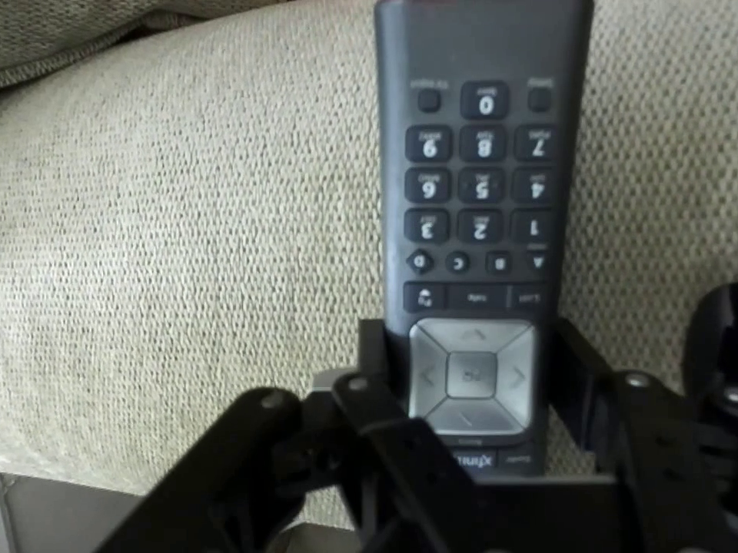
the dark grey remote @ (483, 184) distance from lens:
13.5 centimetres
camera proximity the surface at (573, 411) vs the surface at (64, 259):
the surface at (573, 411)
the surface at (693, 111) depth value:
16.2 centimetres
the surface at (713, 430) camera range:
11.5 centimetres
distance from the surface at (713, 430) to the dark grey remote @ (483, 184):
7.1 centimetres
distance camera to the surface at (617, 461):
10.6 centimetres
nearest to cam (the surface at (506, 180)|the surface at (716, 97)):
the surface at (506, 180)
